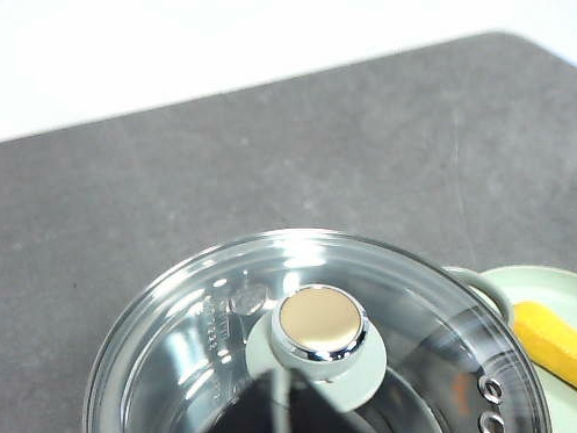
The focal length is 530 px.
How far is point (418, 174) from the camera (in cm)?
65.4
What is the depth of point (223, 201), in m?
0.607
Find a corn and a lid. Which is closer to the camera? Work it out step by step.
Corn: pixel (560, 348), depth ≈ 43.1 cm
Lid: pixel (408, 353), depth ≈ 36.6 cm
Compare the depths: 36.6 < 43.1
Answer: lid
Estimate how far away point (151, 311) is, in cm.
31.7
